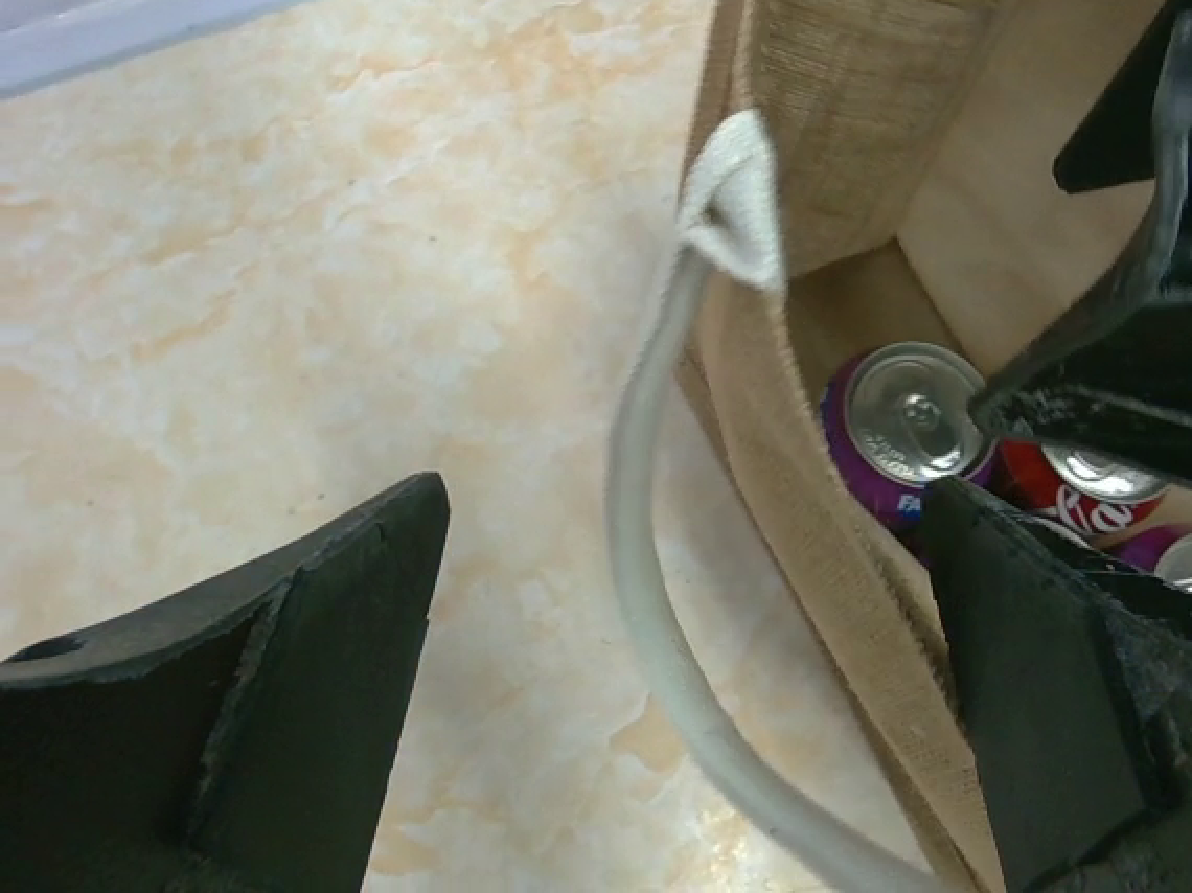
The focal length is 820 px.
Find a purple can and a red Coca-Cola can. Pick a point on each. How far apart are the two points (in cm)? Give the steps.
Purple can: at (900, 427), depth ≈ 27.9 cm
Red Coca-Cola can: at (1090, 494), depth ≈ 27.2 cm
Gap across the image ≈ 6.6 cm
Depth gap = 27.9 - 27.2 = 0.7 cm
Distance = √(gap across the image² + depth gap²) = √(6.6² + 0.7²) = 6.6 cm
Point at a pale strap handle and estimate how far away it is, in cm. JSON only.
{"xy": [839, 852], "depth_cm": 32.7}
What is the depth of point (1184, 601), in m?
0.09
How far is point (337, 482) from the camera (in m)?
0.38
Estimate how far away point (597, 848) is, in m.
0.33
